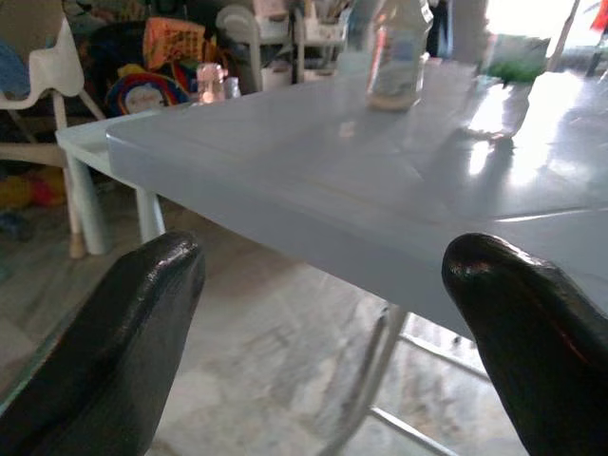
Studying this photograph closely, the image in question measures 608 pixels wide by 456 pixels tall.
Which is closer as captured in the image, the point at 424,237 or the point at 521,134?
the point at 424,237

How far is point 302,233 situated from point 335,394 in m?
0.83

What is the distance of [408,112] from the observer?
0.46m

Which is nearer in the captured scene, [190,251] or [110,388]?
[110,388]

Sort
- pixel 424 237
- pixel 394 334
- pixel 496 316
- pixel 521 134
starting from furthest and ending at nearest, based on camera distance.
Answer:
pixel 394 334 → pixel 521 134 → pixel 424 237 → pixel 496 316

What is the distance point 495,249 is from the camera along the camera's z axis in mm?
86

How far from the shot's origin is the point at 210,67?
121.3cm

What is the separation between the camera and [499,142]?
0.37 m

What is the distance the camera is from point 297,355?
1066 millimetres

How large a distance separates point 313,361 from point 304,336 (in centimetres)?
8.6

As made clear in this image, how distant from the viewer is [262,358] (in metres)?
1.06

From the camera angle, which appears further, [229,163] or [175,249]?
[229,163]

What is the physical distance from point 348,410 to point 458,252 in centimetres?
94.7

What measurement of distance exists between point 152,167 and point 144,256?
267 mm

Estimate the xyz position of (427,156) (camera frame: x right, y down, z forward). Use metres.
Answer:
(0.107, -0.063, 0.338)

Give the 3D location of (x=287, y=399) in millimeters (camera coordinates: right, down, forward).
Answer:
(-45, 424, 958)

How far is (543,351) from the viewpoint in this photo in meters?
0.07

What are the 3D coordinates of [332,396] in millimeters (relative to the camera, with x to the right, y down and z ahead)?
(69, 420, 966)

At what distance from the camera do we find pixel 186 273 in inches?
3.40

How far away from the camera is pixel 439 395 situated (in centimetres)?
95.5

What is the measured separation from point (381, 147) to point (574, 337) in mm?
307

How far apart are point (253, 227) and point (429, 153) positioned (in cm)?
17.7

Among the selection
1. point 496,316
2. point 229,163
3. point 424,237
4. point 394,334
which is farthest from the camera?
point 394,334
